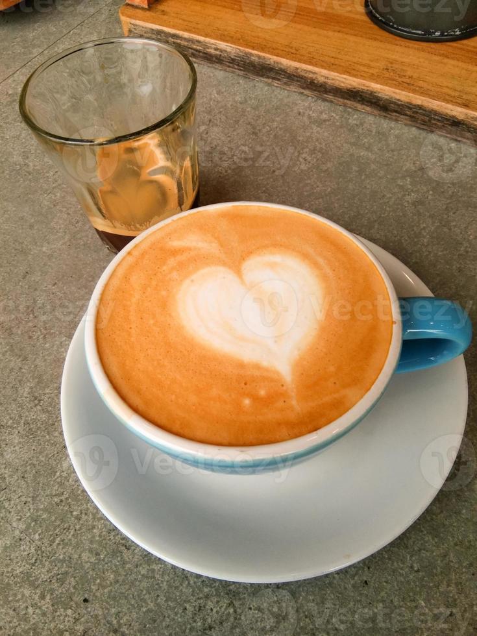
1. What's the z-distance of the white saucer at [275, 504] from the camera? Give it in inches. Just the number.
10.1
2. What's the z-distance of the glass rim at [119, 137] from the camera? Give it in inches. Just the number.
11.6
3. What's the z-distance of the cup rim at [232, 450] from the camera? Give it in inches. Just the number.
9.2
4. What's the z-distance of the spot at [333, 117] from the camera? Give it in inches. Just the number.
16.7
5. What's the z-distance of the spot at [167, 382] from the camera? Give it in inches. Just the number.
9.9
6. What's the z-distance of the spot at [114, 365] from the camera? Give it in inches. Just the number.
10.0
